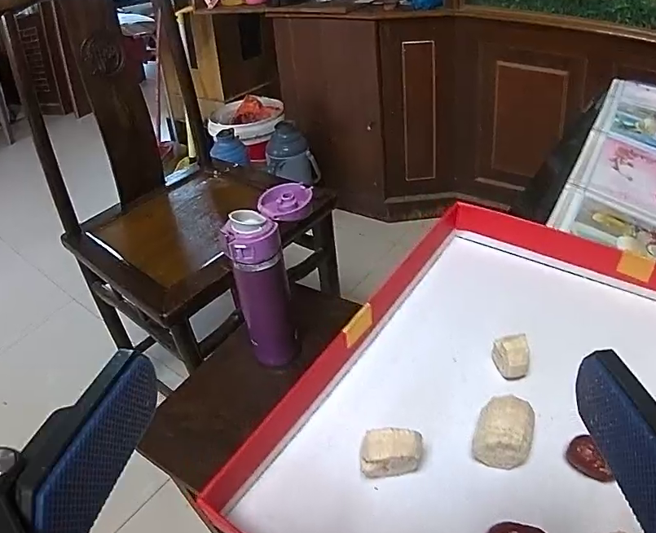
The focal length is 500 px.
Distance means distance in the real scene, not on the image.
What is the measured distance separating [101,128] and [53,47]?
9.358ft

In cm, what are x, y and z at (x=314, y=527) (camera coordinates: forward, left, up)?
(20.0, 0.8, -11.5)

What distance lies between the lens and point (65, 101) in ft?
10.54

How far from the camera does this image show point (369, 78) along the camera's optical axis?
146.7 centimetres

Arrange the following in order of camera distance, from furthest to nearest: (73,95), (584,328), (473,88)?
(73,95)
(473,88)
(584,328)

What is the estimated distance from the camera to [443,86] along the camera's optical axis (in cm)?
148.0

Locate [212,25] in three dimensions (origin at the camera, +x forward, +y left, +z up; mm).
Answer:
(1819, 483, 952)

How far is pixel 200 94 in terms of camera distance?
6.765ft

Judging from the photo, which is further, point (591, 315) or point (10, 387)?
point (10, 387)

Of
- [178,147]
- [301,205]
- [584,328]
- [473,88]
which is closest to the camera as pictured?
[584,328]

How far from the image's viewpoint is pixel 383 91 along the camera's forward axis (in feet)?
4.85

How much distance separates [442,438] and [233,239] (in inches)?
14.35

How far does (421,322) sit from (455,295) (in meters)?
0.03

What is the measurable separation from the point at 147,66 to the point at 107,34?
2901mm

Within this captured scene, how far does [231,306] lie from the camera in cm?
98.3

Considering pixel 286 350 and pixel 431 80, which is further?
pixel 431 80

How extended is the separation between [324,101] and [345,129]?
118 millimetres

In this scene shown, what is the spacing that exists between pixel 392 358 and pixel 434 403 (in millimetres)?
37

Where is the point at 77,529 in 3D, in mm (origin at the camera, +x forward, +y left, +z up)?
(72, 45, -48)

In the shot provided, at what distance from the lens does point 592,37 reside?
113.4 cm

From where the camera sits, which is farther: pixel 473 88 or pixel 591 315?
pixel 473 88

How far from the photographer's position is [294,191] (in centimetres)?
59.5

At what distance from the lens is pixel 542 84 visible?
1306mm
